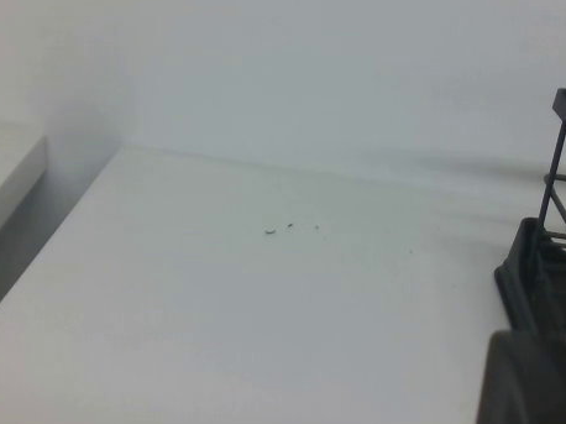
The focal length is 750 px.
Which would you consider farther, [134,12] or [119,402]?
[134,12]

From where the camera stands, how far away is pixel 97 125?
61.9cm

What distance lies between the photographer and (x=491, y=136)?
58.4 centimetres

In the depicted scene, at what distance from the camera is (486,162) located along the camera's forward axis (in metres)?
0.595

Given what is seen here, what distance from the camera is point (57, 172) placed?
0.645m

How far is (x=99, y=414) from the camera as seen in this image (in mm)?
360

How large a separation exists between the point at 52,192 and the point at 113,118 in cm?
9.6

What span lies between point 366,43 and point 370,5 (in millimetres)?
28

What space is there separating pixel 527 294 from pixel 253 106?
0.826 feet

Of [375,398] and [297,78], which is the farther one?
[297,78]

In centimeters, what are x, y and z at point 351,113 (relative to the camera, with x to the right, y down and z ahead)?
(5.4, -7.7, 58.8)

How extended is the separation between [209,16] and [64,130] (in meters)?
0.163

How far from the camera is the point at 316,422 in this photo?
1.228 feet

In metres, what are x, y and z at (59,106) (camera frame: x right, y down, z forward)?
(-0.184, -0.087, 0.614)

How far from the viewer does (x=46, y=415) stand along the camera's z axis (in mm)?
355

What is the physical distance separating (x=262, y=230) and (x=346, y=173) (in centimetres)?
11.5

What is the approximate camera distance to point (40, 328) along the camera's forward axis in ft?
1.345

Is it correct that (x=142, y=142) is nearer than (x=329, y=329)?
No

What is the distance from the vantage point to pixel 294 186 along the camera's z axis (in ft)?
1.969

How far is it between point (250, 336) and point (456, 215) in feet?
0.770

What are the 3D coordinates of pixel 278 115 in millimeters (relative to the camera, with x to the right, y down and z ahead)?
(-3, -77, 596)
